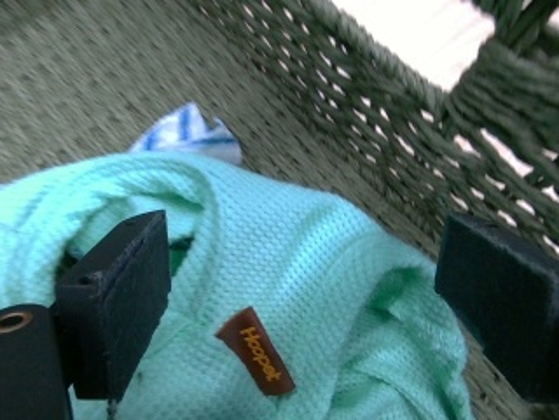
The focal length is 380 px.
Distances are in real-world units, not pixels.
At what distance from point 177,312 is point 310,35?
10.8 cm

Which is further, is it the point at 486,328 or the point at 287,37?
the point at 287,37

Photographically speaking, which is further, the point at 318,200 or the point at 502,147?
the point at 318,200

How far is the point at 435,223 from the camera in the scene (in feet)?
0.536

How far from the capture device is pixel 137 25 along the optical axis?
0.207 m

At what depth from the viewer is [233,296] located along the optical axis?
0.118 meters

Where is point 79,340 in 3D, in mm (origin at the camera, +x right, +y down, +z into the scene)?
(-35, 23, 65)

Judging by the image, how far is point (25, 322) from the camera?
6.1 centimetres

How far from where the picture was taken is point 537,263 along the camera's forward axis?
0.071 m

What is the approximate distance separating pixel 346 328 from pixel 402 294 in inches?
1.14

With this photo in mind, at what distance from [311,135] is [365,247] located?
0.255 ft

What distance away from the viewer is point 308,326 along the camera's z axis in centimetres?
12.0

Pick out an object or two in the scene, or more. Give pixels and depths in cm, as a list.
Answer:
- small brown label (255, 350): 11.2 cm
- blue-and-white striped cloth (186, 132): 14.8 cm
- mint-green knitted cloth (311, 289): 12.4 cm

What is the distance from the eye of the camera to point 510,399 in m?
0.150

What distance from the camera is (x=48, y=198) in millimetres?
134

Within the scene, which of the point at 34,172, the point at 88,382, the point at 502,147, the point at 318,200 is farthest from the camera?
the point at 34,172

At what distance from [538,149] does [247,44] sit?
0.459 ft

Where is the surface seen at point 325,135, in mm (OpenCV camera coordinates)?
(22, -36, 182)
